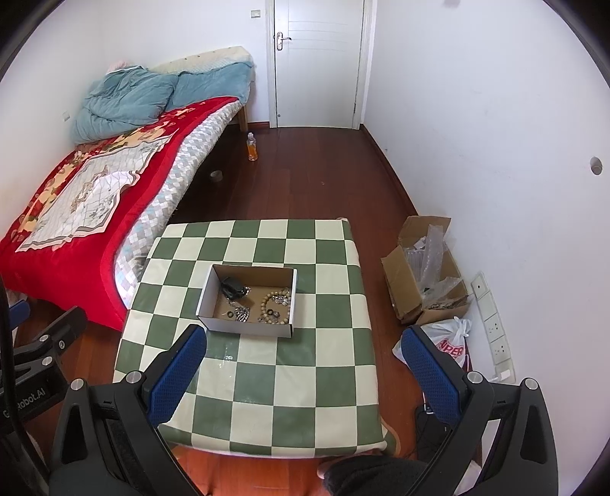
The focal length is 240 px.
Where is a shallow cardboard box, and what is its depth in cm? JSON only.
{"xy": [263, 279], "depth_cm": 49.7}
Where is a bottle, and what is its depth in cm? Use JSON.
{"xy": [252, 153], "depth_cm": 167.8}
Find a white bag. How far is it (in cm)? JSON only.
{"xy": [448, 334], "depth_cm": 68.2}
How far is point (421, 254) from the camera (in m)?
0.969
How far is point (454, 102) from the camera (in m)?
0.714
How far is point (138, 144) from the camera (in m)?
1.028
